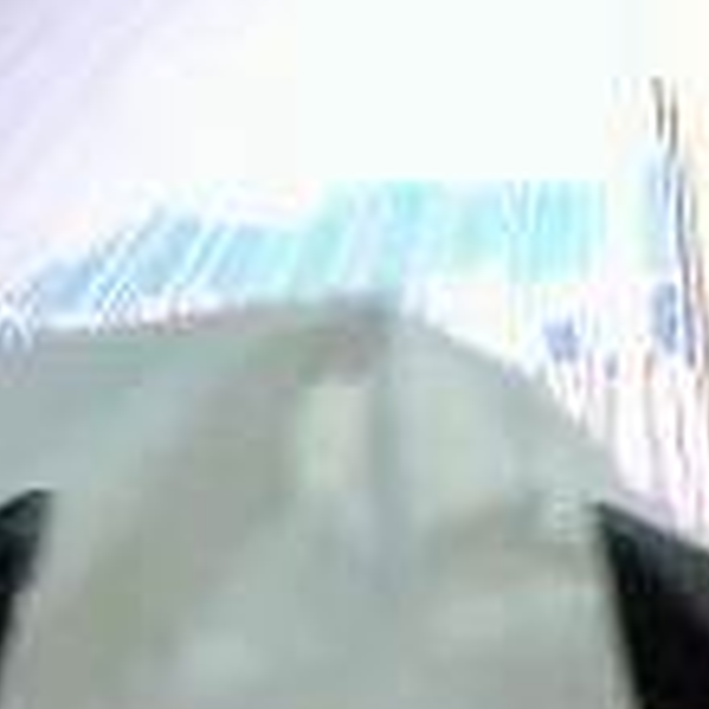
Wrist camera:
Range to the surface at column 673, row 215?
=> 47.9 centimetres
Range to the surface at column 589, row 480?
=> 47.1 centimetres
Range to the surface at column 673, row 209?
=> 47.9 centimetres
